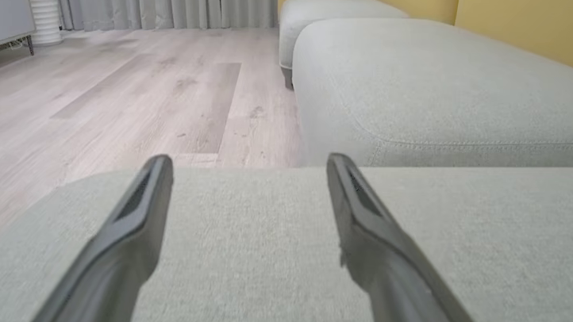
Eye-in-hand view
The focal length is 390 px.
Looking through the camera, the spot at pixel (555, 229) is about 0.297 metres away.
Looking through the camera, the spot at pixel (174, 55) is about 2.420 metres away.
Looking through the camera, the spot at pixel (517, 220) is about 0.308 metres away.
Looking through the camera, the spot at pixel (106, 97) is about 1.661 metres away.
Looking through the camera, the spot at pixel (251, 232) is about 0.294 metres away.
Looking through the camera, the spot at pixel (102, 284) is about 0.062 metres away.
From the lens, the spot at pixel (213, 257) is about 0.269 metres away.
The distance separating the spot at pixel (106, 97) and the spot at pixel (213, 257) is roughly 1.622 metres.
